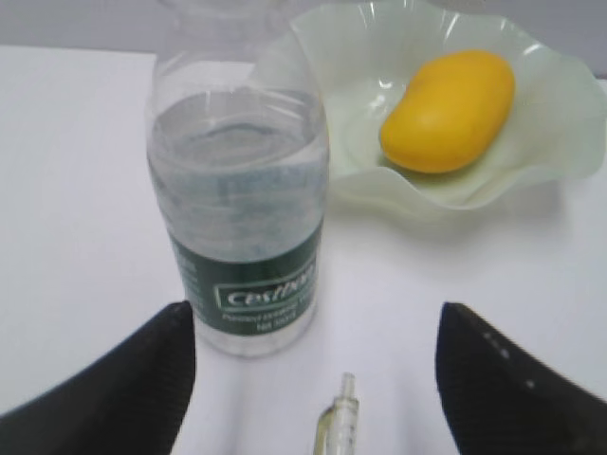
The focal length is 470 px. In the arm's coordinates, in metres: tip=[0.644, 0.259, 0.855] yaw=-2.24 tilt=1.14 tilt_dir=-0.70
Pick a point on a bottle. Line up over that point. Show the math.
Bottle: pixel (236, 209)
Where the gripper would land: (292, 447)
Gap right in the image ≈ -0.023 m
Gap up in the image ≈ 0.034 m
Image right, in the arm's axes = (cos(yaw), sin(yaw)) = (cos(-2.24), sin(-2.24)) = (-0.620, -0.784)
Image up, in the arm's axes = (-sin(yaw), cos(yaw)) = (0.784, -0.620)
Move = gap right × image right + gap up × image up = -0.023 × (-0.620, -0.784) + 0.034 × (0.784, -0.620) = (0.041, -0.003) m
New position = tip + move = (0.644, 0.259) + (0.041, -0.003) = (0.685, 0.256) m
Distance to move = √(0.041² + (-0.003)²) = 0.041 m
Already lined up (within 0.02 m)? 0.041 ≥ 0.02, so no
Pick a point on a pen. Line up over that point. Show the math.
Pen: pixel (334, 427)
Where the gripper would land: (292, 447)
Gap right in the image ≈ 0.016 m
Gap up in the image ≈ 0.006 m
Image right, in the arm's axes = (cos(yaw), sin(yaw)) = (cos(-2.24), sin(-2.24)) = (-0.620, -0.784)
Image up, in the arm's axes = (-sin(yaw), cos(yaw)) = (0.784, -0.620)
Move = gap right × image right + gap up × image up = 0.016 × (-0.620, -0.784) + 0.006 × (0.784, -0.620) = (-0.005, -0.016) m
New position = tip + move = (0.644, 0.259) + (-0.005, -0.016) = (0.639, 0.243) m
Distance to move = √((-0.005)² + (-0.016)²) = 0.017 m
Already lined up (within 0.02 m)? 0.017 < 0.02, so yes
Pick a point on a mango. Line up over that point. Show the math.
Mango: pixel (447, 112)
Where the gripper would land: (292, 447)
Gap right in the image ≈ 0.080 m
Gap up in the image ≈ 0.164 m
Image right, in the arm's axes = (cos(yaw), sin(yaw)) = (cos(-2.24), sin(-2.24)) = (-0.620, -0.784)
Image up, in the arm's axes = (-sin(yaw), cos(yaw)) = (0.784, -0.620)
Move = gap right × image right + gap up × image up = 0.080 × (-0.620, -0.784) + 0.164 × (0.784, -0.620) = (0.079, -0.164) m
New position = tip + move = (0.644, 0.259) + (0.079, -0.164) = (0.723, 0.095) m
Distance to move = √(0.079² + (-0.164)²) = 0.182 m
Already lined up (within 0.02 m)? 0.182 ≥ 0.02, so no
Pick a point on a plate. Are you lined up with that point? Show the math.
Plate: pixel (561, 132)
Where the gripper would land: (292, 447)
Gap right in the image ≈ 0.150 m
Gap up in the image ≈ 0.166 m
Image right, in the arm's axes = (cos(yaw), sin(yaw)) = (cos(-2.24), sin(-2.24)) = (-0.620, -0.784)
Image up, in the arm's axes = (-sin(yaw), cos(yaw)) = (0.784, -0.620)
Move = gap right × image right + gap up × image up = 0.150 × (-0.620, -0.784) + 0.166 × (0.784, -0.620) = (0.037, -0.221) m
New position = tip + move = (0.644, 0.259) + (0.037, -0.221) = (0.681, 0.038) m
Distance to move = √(0.037² + (-0.221)²) = 0.224 m
Lined up (within 0.02 m)? 0.224 ≥ 0.02, so no
